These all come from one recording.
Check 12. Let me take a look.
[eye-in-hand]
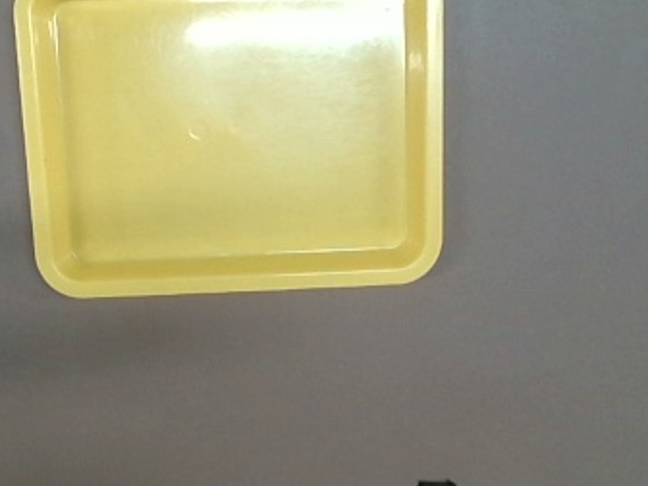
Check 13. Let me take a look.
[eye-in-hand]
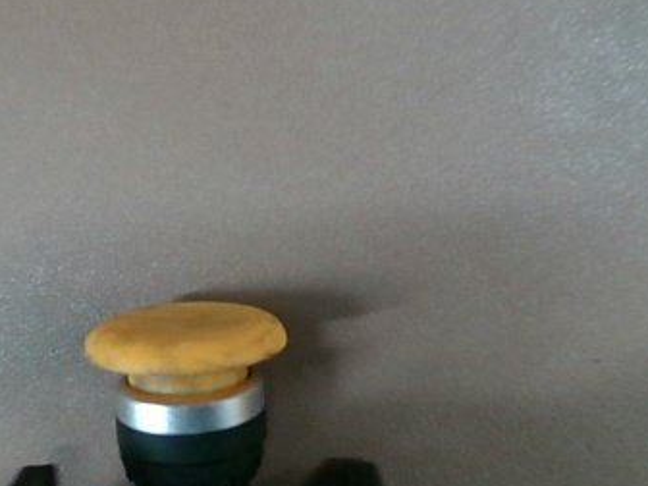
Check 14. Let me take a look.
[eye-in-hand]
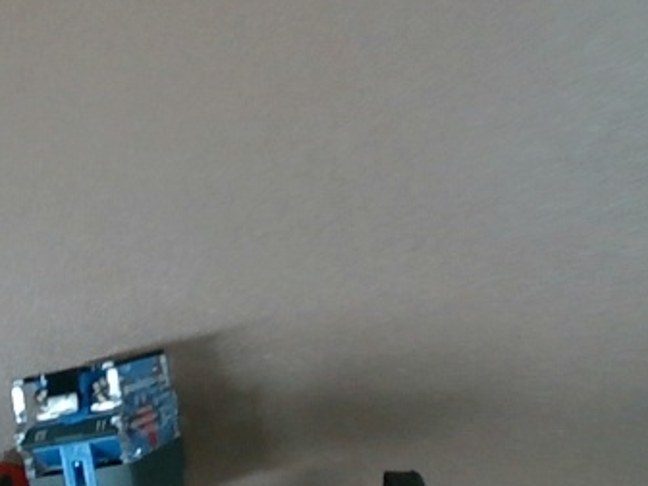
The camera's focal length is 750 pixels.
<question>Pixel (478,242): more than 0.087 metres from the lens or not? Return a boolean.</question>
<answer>True</answer>
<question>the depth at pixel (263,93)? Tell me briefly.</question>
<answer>Maybe 0.207 metres.</answer>
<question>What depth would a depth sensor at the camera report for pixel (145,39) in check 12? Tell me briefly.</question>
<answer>Around 0.590 metres.</answer>
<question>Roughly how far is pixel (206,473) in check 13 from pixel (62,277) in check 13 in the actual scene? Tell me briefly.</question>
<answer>Just about 0.062 metres.</answer>
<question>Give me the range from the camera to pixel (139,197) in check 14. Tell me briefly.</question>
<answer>About 0.213 metres from the camera.</answer>
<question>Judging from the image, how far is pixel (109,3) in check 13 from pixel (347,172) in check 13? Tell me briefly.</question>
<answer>Just about 0.066 metres.</answer>
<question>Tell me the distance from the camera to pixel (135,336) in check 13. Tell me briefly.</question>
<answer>Approximately 0.138 metres.</answer>
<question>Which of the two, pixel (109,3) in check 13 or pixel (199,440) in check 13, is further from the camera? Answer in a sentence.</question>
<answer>It would be pixel (109,3) in check 13.</answer>
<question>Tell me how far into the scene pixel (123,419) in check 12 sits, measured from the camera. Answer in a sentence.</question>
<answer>The depth is 0.652 metres.</answer>
